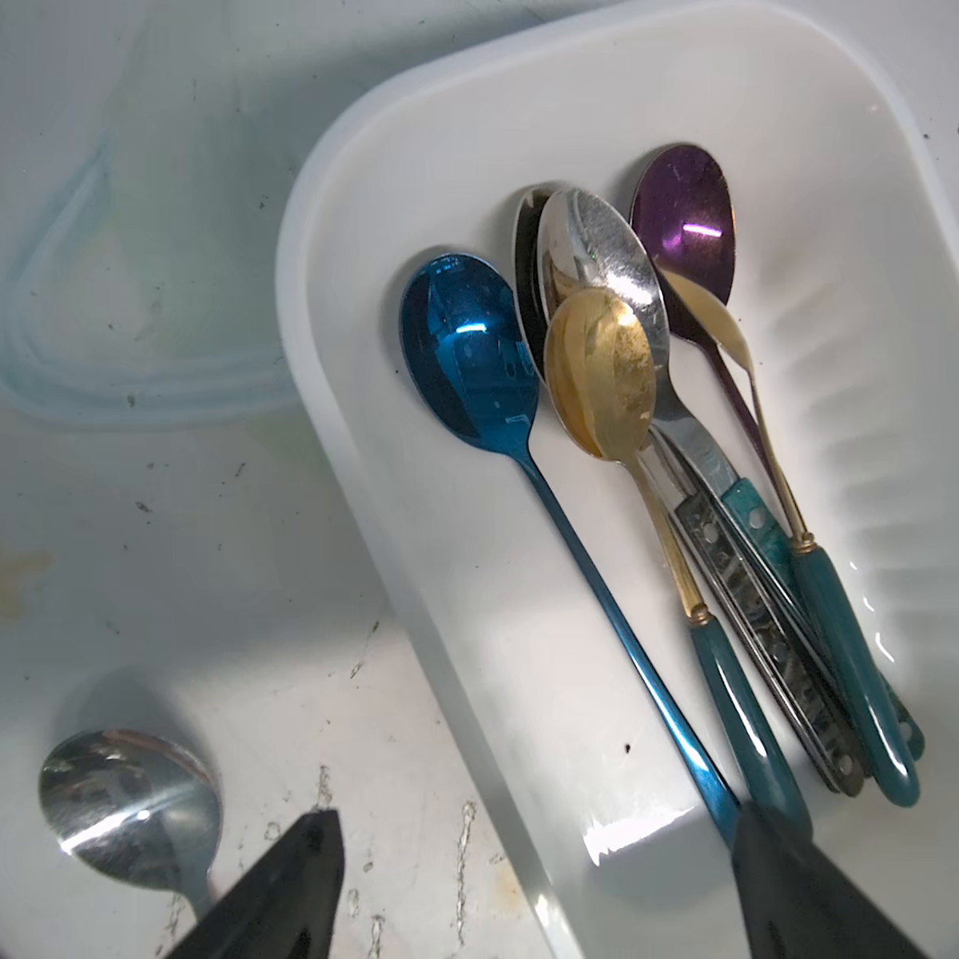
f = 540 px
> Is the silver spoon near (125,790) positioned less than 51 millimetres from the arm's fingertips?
nope
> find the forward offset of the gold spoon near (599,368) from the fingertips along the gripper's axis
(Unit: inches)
Around 3.5 inches forward.
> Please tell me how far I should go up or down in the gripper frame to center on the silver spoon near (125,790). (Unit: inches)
It's 1.2 inches down.
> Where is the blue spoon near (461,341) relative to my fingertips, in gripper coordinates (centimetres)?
Go 2.2 centimetres to the left, 5.7 centimetres up and 9.1 centimetres forward.
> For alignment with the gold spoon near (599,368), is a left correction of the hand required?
nope
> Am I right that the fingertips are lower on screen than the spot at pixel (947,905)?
Nope.
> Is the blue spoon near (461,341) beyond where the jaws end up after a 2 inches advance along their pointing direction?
yep
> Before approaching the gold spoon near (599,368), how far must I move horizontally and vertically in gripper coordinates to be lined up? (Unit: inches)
In the gripper frame, pointing the fingers straight at the gold spoon near (599,368) calls for a shift of 0.6 inches to the right and 2.0 inches up.
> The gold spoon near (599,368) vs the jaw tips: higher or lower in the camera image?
In the camera image, the gold spoon near (599,368) appears higher than the jaw tips.
